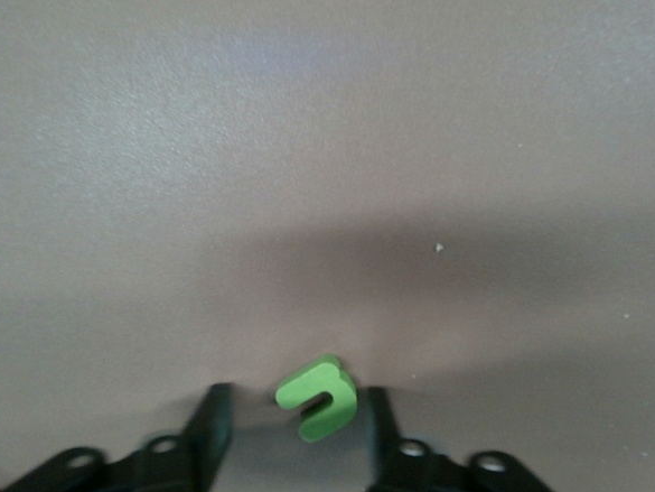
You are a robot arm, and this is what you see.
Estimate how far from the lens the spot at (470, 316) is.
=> Roughly 14.9 cm.
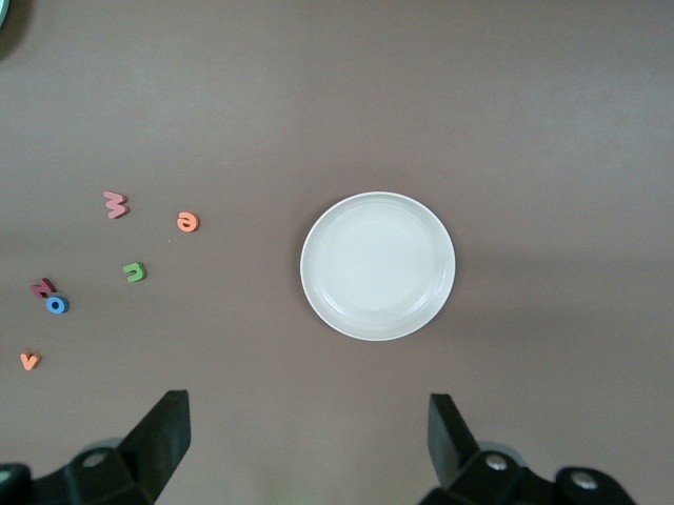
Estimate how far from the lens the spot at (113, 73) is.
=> Roughly 50.0 cm.
